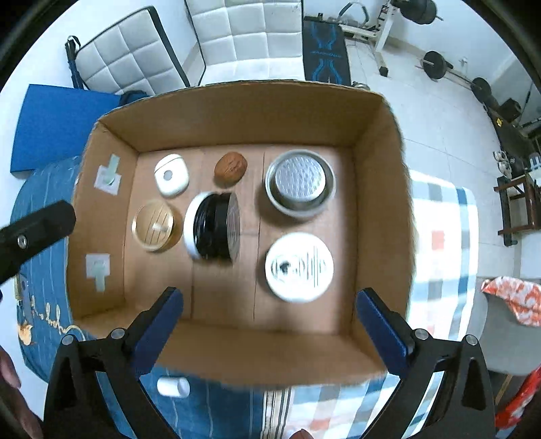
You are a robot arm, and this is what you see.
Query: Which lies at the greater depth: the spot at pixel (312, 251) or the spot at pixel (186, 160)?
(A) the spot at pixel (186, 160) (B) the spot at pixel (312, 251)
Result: (A) the spot at pixel (186, 160)
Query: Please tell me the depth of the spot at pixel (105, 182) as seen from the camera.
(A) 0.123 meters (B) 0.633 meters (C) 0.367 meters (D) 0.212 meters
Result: (D) 0.212 meters
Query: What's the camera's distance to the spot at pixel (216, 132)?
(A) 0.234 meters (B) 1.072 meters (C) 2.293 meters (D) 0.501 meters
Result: (A) 0.234 meters
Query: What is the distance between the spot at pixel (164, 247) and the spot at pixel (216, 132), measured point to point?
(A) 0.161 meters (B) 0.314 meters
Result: (A) 0.161 meters
